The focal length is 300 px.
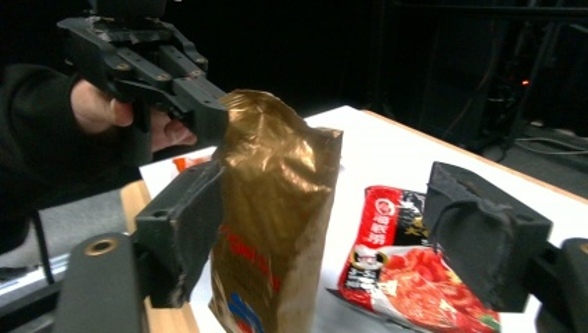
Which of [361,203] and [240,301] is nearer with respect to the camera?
[240,301]

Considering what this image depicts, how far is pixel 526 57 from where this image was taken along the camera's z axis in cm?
172.7

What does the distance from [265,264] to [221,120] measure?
0.236 feet

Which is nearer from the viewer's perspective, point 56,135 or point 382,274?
point 56,135

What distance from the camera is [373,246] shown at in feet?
1.100

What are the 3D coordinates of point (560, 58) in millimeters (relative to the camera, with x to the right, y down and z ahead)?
(1538, -616, 1723)

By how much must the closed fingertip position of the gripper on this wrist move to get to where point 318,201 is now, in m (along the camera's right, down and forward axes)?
(0.002, 0.009, 0.018)

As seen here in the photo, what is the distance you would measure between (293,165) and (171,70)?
0.121m

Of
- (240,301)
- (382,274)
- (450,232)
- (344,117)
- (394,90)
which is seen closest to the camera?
(450,232)

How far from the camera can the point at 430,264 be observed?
29.7 centimetres

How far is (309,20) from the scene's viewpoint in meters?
1.289

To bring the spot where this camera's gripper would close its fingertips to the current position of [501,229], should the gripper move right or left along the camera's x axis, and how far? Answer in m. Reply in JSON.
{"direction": "right", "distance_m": 0.036}

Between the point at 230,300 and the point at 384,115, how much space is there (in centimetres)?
167.3

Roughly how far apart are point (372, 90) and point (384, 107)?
119 millimetres

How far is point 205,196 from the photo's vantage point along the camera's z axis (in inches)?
3.43

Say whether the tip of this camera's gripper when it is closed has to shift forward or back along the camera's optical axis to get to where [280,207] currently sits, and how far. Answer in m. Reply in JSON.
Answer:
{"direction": "forward", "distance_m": 0.020}

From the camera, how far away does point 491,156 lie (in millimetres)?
1685

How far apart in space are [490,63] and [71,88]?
5.136 feet

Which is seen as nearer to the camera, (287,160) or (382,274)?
(287,160)

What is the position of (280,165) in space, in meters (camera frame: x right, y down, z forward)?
(-0.005, 0.000, 0.132)

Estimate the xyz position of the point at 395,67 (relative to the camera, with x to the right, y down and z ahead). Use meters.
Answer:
(0.543, -0.523, 1.593)

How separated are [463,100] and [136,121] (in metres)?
1.622

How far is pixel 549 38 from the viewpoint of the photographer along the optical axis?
121.9cm

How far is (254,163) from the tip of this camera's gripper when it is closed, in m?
0.036

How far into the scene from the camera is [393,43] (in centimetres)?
153.5

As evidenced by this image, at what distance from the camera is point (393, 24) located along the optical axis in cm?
147.7

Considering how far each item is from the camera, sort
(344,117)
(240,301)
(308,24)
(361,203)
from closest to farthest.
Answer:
(240,301), (361,203), (344,117), (308,24)
